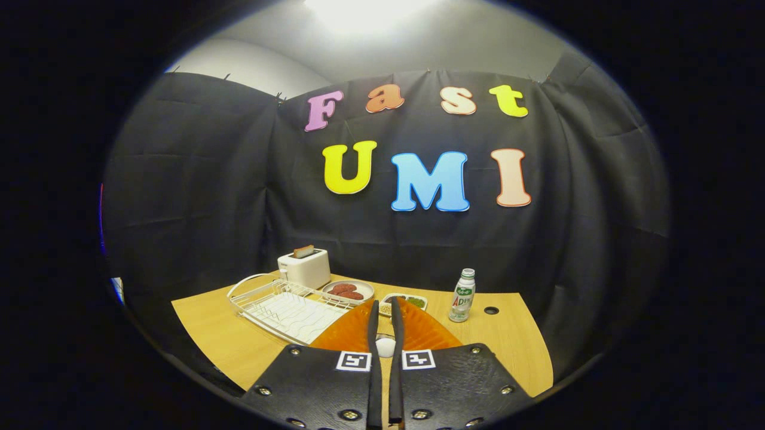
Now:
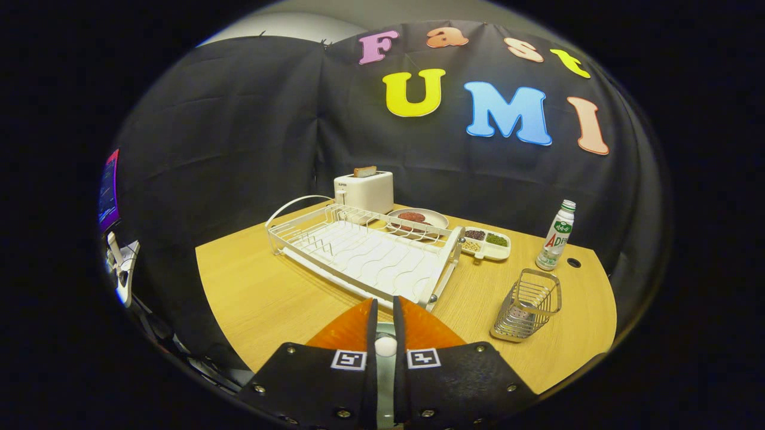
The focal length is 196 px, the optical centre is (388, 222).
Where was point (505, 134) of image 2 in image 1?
[426, 206]
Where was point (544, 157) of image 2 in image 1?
[463, 222]
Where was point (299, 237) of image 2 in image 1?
[253, 305]
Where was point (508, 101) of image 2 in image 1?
[429, 172]
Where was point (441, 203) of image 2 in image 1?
[373, 271]
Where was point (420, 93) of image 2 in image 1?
[353, 169]
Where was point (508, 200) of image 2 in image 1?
[431, 265]
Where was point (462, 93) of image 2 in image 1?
[389, 167]
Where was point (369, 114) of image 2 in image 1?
[310, 188]
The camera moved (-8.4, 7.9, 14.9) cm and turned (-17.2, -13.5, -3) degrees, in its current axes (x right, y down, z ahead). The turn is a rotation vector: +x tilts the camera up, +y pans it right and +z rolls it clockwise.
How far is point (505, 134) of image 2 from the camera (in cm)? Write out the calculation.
In image 1: (426, 206)
Lens distortion: too large to triangulate
Depth ≈ 57.2 cm
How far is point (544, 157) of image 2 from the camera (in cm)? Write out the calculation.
In image 1: (463, 222)
Lens distortion: too large to triangulate
Depth ≈ 52.0 cm
